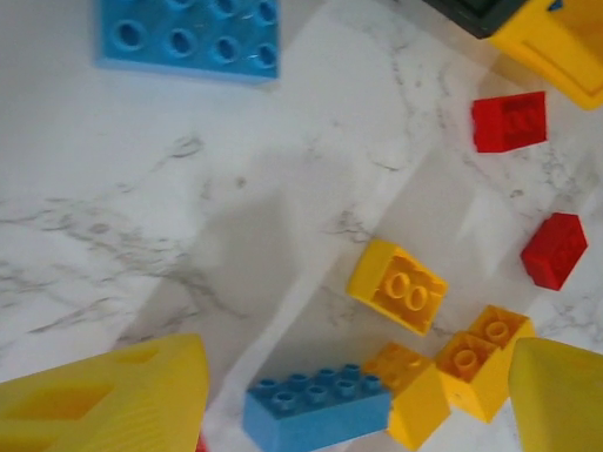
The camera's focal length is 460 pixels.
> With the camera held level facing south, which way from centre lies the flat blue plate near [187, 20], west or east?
east
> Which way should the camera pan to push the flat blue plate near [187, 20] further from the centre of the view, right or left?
right
